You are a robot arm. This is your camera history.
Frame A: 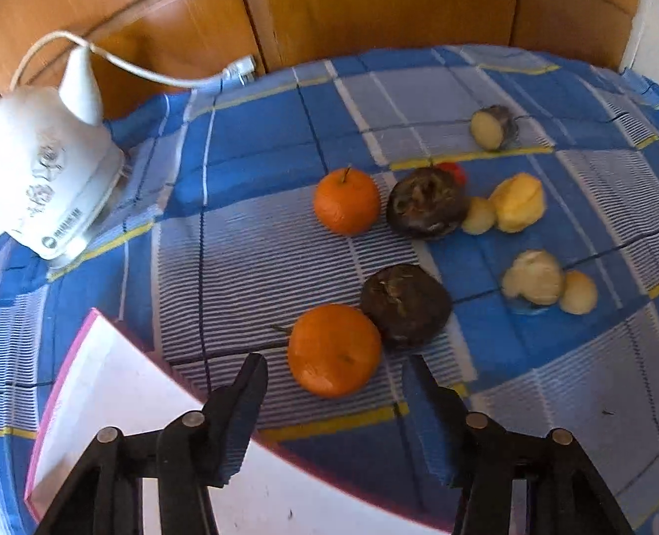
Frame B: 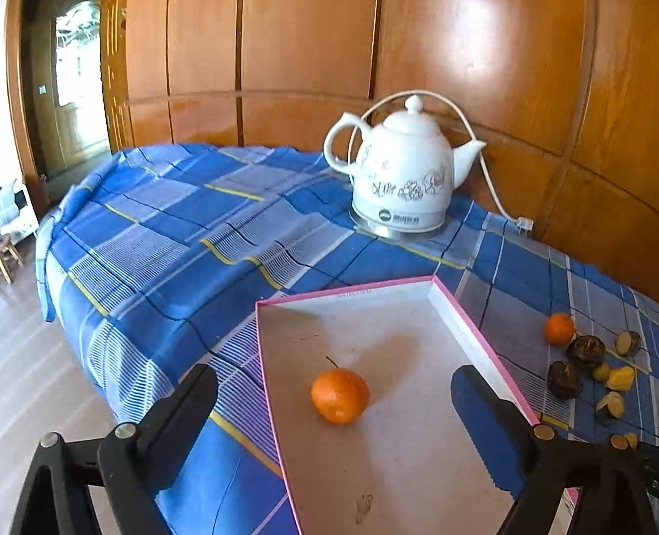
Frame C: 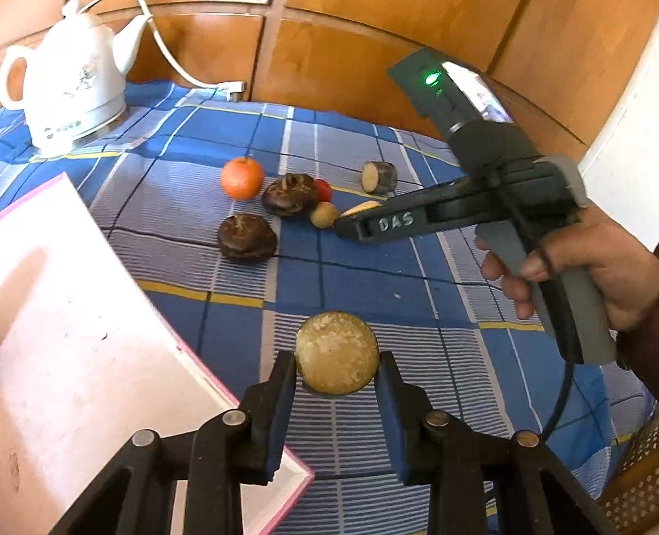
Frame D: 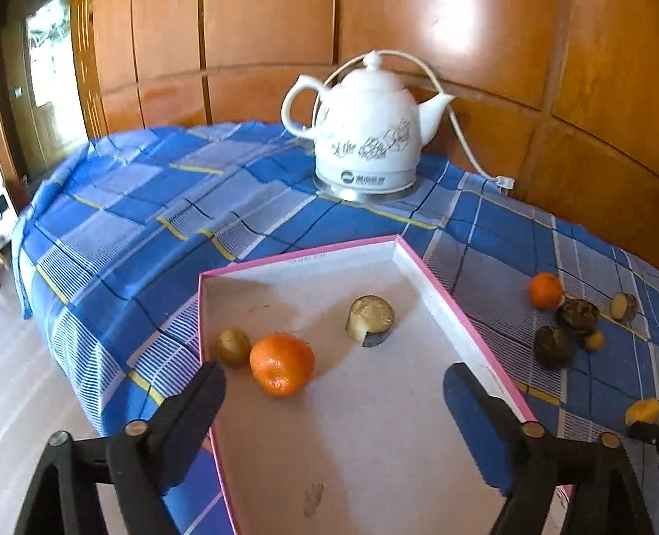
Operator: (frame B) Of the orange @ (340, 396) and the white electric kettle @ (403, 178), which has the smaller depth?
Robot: orange
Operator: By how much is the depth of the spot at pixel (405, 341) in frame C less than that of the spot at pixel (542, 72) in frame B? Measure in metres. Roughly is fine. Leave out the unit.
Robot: 0.13
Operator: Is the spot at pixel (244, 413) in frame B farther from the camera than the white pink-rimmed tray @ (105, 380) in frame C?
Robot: Yes
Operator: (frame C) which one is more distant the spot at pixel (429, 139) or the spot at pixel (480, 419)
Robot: spot at pixel (429, 139)
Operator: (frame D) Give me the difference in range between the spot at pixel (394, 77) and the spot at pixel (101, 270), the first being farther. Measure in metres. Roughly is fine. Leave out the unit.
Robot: 0.07
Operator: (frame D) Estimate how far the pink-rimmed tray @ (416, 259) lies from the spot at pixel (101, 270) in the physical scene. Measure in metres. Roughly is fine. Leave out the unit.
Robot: 0.33
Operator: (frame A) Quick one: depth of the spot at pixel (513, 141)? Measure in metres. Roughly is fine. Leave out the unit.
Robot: 0.22
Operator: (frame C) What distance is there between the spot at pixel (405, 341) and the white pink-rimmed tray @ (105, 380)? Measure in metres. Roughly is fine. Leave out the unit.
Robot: 0.20
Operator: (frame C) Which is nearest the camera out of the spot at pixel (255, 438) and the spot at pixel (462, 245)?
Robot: spot at pixel (255, 438)
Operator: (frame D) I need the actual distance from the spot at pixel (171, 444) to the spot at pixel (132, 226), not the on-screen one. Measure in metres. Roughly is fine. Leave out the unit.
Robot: 0.40
